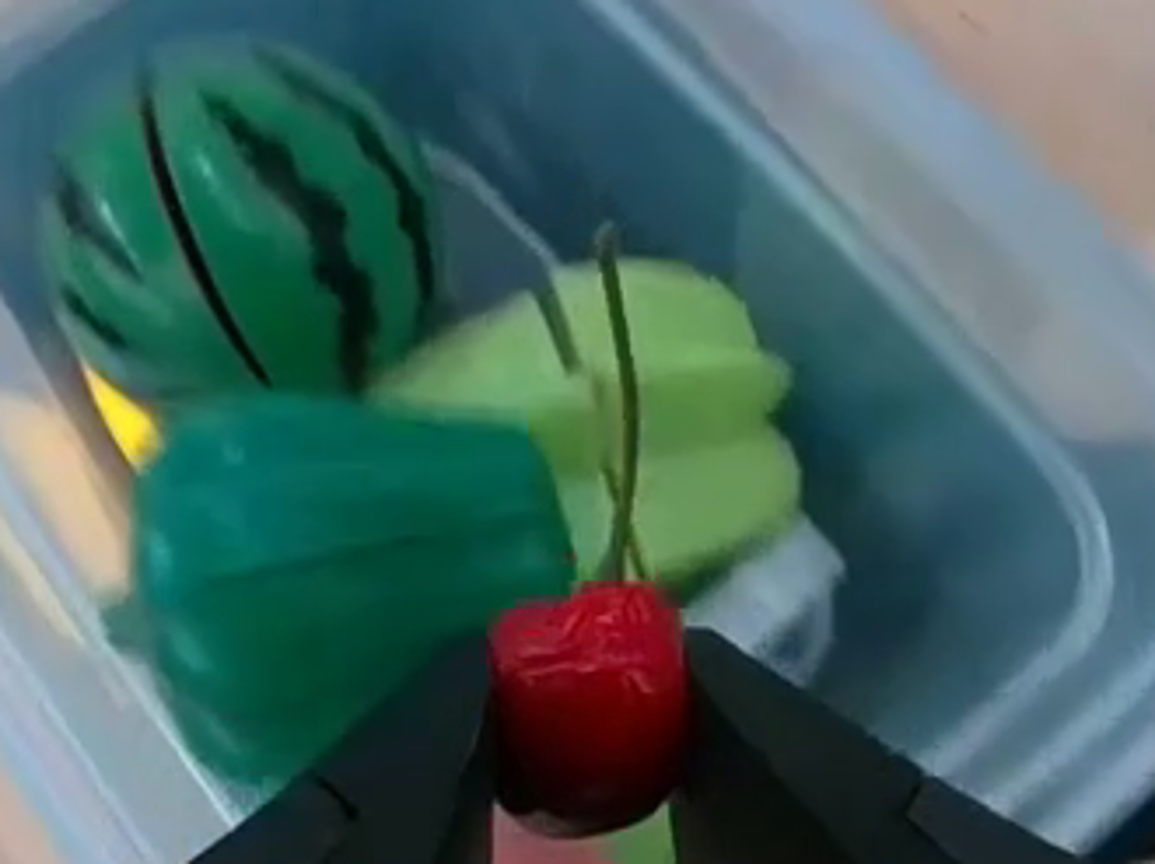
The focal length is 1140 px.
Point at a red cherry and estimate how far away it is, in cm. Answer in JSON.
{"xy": [593, 669], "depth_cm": 9.1}
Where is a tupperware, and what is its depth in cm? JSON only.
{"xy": [1013, 533], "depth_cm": 15.2}
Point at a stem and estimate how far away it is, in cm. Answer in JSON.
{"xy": [631, 435], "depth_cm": 16.4}
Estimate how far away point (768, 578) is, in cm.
19.0
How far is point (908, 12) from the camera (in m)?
0.239
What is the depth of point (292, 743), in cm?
12.7
